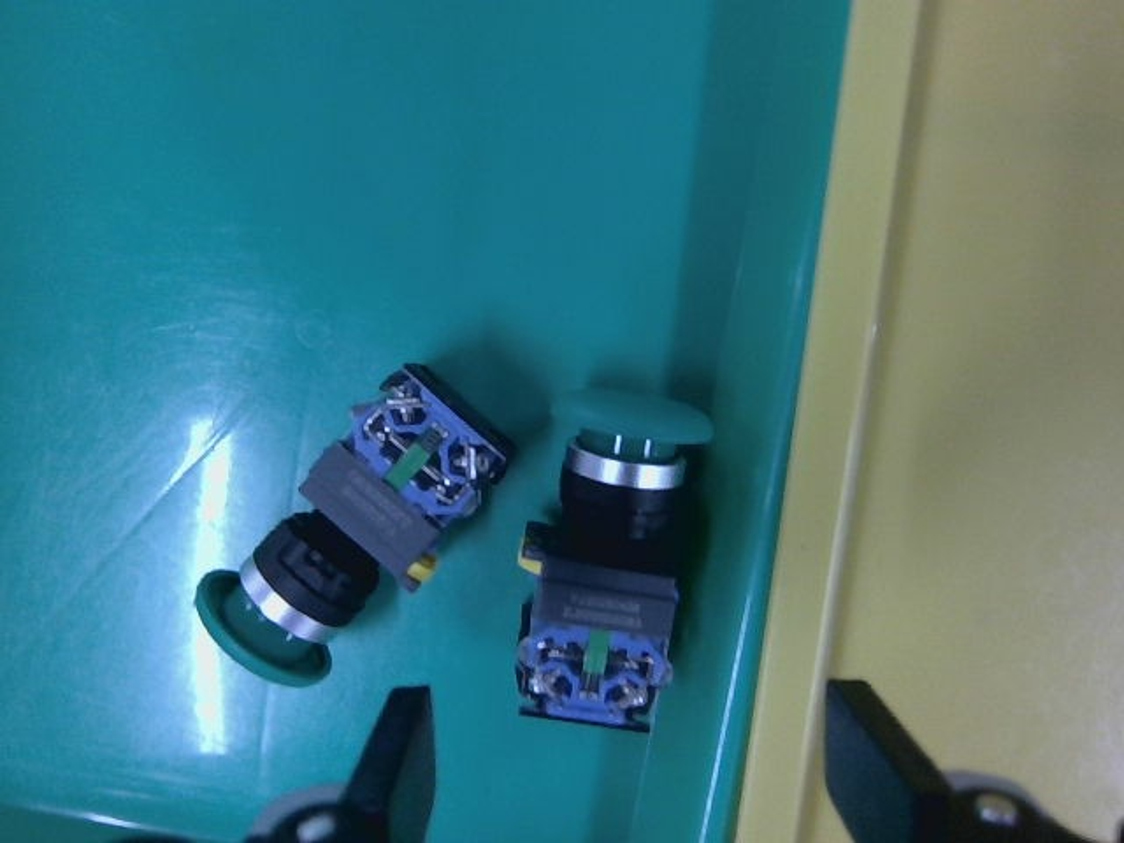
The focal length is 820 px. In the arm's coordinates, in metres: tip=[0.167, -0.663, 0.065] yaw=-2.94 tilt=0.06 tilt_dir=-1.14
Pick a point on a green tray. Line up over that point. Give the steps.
Green tray: pixel (267, 202)
Going straight down, the gripper lands at: (617, 653)
Gap right in the picture ≈ -0.086 m
Gap up in the picture ≈ 0.113 m
Picture right, in the arm's axes = (cos(yaw), sin(yaw)) = (cos(-2.94), sin(-2.94)) = (-0.980, -0.200)
Picture up, in the arm's axes = (-sin(yaw), cos(yaw)) = (0.200, -0.980)
Move = gap right · picture right + gap up · picture up = -0.086 · (-0.980, -0.200) + 0.113 · (0.200, -0.980) = (0.107, -0.094) m
New position = tip + move = (0.167, -0.663) + (0.107, -0.094) = (0.274, -0.757) m
Length of the move = √(0.107² + (-0.094)²) = 0.142 m
Lined up already (within 0.02 m)? 0.142 ≥ 0.02, so no
